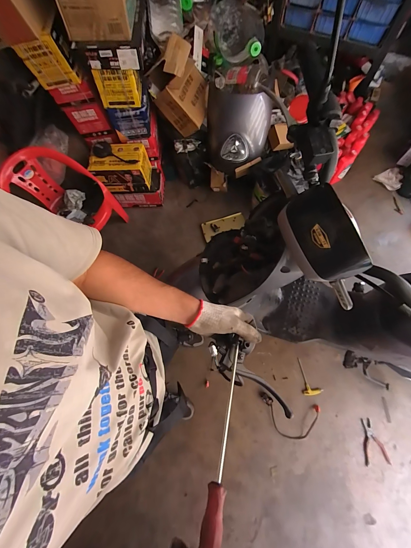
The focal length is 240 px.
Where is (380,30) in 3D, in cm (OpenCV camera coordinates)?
(110.0, -153.5, 146.1)

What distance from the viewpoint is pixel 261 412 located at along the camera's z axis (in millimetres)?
1324

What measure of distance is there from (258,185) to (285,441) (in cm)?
141.8

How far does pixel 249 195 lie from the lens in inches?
65.97

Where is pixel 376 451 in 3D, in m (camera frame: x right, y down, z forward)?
(0.873, 0.905, 1.282)

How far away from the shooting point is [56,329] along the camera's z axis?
0.695ft

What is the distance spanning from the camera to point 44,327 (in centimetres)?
20.3

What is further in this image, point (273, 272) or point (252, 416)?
point (252, 416)

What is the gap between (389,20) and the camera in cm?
142.0

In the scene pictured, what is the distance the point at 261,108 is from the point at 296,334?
1.402 metres

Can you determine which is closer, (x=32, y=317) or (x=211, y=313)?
(x=32, y=317)

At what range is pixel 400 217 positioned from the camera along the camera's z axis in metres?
1.704

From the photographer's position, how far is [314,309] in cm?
118.1

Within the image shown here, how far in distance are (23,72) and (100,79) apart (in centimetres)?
39.1

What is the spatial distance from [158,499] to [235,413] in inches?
22.16

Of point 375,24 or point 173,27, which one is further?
point 375,24

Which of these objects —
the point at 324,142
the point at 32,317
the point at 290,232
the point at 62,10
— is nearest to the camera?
the point at 32,317

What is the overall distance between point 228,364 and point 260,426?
111.8 cm

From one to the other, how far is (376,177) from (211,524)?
218.3 centimetres

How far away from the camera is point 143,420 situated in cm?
35.2

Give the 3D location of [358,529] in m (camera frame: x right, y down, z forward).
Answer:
(0.739, 1.234, 1.226)

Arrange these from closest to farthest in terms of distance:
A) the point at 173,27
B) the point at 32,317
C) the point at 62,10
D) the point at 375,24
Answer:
the point at 32,317
the point at 62,10
the point at 173,27
the point at 375,24

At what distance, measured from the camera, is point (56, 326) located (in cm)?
21.3
